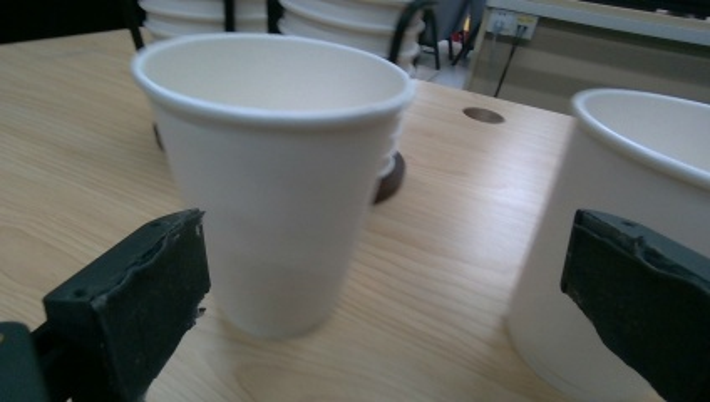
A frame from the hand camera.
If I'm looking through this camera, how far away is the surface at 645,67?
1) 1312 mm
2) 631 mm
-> 1
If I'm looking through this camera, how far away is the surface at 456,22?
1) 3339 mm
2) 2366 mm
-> 1
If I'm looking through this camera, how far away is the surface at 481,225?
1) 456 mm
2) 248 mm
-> 2
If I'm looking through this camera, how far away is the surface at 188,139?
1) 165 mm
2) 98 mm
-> 2
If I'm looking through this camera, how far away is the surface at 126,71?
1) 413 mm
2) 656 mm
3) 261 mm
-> 1
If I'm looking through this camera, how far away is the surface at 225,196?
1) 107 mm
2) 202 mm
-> 1
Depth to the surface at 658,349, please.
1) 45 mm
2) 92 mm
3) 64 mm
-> 3
